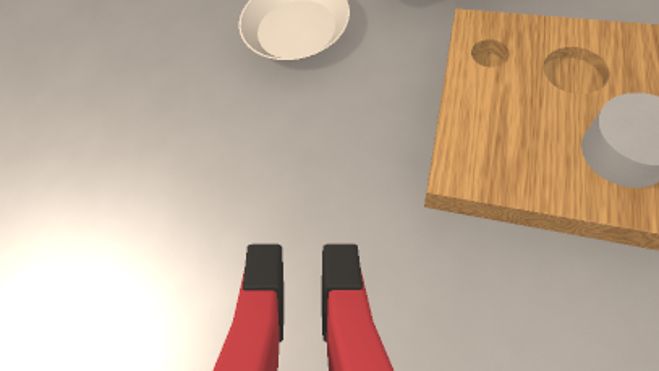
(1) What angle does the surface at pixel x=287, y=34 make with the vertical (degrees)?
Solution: 90°.
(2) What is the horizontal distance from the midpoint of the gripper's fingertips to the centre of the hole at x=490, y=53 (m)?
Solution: 0.184 m.
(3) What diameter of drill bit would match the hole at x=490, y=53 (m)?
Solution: 0.022 m.
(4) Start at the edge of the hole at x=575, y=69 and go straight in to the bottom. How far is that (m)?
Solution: 0.009 m.
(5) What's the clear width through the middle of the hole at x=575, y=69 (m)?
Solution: 0.034 m.
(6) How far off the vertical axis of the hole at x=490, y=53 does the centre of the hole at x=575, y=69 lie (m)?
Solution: 0.047 m.
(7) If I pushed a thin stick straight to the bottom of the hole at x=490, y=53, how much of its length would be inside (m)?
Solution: 0.012 m.
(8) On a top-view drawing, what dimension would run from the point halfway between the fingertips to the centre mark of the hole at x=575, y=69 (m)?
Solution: 0.198 m.
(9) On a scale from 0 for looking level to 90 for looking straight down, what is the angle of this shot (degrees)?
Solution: 64°.
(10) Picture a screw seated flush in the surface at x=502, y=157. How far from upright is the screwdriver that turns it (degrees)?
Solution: 0°.
